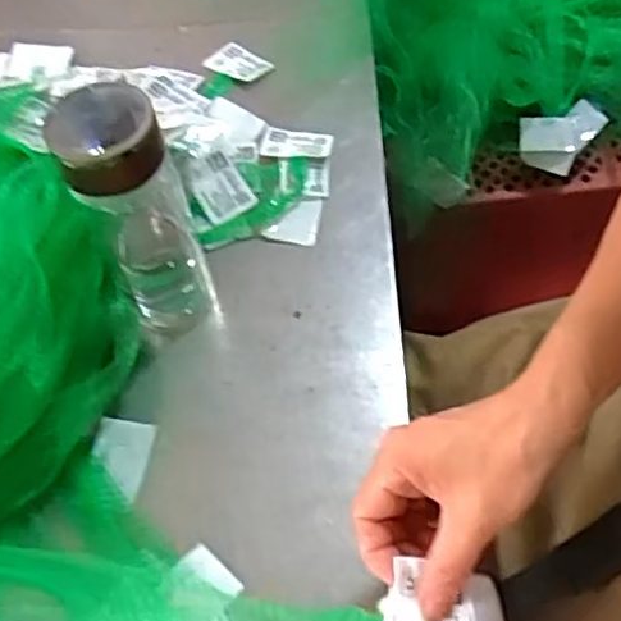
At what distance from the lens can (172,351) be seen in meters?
0.574

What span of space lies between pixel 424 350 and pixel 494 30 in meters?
0.481

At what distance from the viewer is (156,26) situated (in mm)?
764

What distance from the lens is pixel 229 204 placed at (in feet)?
2.052

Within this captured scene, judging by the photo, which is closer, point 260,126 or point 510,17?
point 260,126

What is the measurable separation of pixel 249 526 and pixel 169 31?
0.512 metres

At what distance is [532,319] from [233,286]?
9.47 inches

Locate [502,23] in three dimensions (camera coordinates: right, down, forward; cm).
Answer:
(23.9, -35.7, 89.7)

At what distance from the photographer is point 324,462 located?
1.729ft

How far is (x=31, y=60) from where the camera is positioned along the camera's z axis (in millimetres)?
744

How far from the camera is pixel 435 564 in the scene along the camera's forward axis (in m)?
0.361

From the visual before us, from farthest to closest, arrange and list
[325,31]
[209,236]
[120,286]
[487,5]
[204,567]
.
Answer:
1. [487,5]
2. [325,31]
3. [209,236]
4. [120,286]
5. [204,567]

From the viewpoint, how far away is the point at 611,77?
2.900ft

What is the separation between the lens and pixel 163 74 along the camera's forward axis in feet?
2.311

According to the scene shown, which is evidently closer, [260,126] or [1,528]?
[1,528]

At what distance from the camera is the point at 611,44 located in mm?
902

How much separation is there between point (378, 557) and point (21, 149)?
370 mm

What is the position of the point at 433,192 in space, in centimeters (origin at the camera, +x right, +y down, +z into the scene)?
(14.5, -14.0, 86.9)

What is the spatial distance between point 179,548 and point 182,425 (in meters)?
0.084

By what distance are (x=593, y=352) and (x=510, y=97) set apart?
1.857 feet

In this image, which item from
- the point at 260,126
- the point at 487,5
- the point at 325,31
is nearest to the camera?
the point at 260,126

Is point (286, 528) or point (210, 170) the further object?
point (210, 170)

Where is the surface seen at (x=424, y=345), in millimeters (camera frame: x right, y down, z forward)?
(96, 28, 625)
